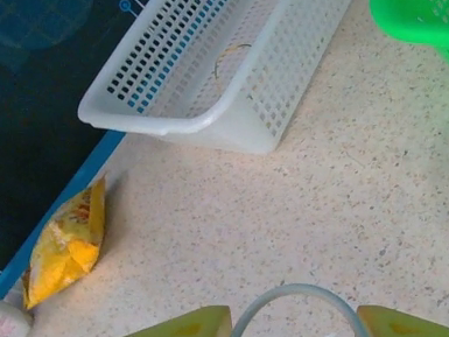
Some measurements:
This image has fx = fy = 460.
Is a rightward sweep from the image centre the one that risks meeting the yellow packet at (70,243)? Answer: no
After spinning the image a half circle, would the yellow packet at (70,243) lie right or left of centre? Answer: right
